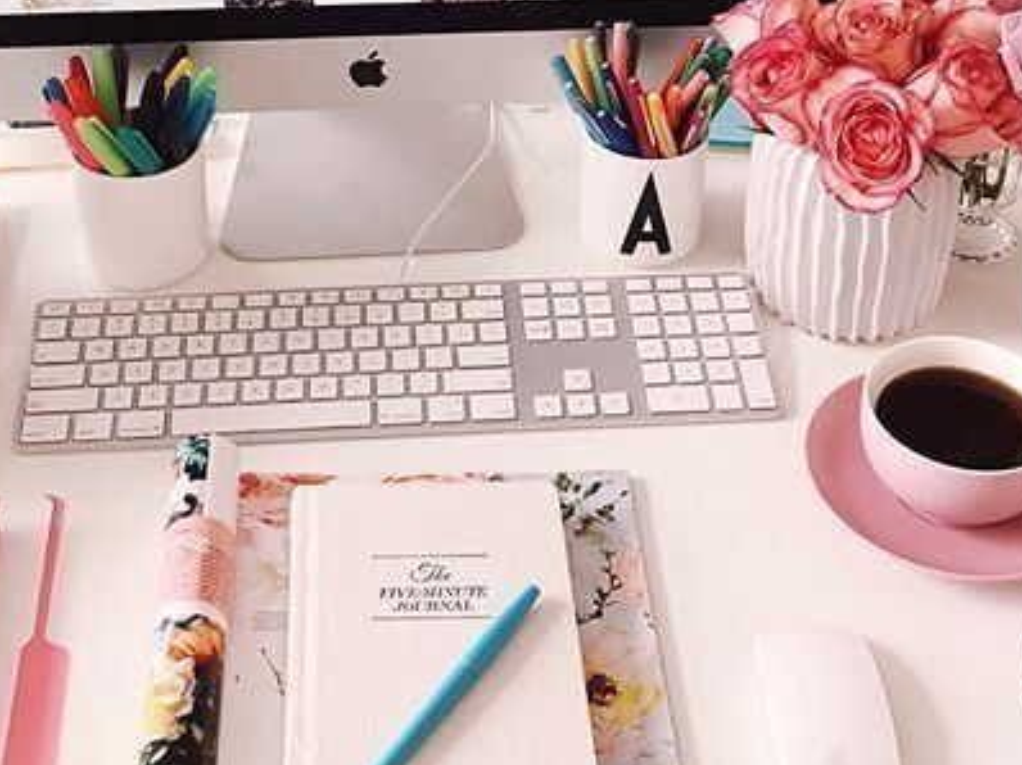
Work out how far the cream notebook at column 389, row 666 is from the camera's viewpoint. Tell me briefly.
1.32 meters.
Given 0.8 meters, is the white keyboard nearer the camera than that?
no
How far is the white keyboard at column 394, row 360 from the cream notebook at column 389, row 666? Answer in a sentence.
I'd say 0.23 meters.
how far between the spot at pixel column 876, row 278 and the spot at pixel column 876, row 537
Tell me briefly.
0.17 meters or so.
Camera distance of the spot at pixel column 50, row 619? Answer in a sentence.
The spot at pixel column 50, row 619 sits about 1.37 meters away.
